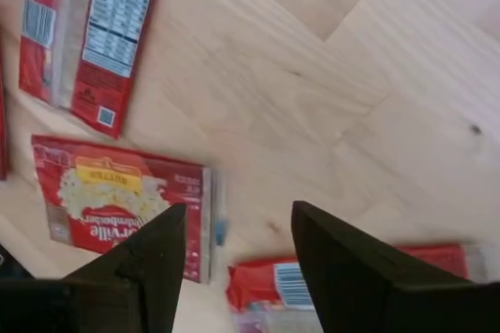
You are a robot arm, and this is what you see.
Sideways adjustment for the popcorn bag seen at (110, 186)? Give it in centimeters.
left 9.0 cm
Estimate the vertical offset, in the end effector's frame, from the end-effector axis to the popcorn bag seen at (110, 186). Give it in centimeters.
down 5.4 cm
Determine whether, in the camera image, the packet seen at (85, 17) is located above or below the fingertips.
above
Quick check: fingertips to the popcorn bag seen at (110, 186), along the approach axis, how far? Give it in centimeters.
13.7 cm
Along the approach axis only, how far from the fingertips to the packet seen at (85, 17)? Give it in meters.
0.151 m
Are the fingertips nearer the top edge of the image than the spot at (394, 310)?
yes
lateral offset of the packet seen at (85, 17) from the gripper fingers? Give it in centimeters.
left 9.8 cm
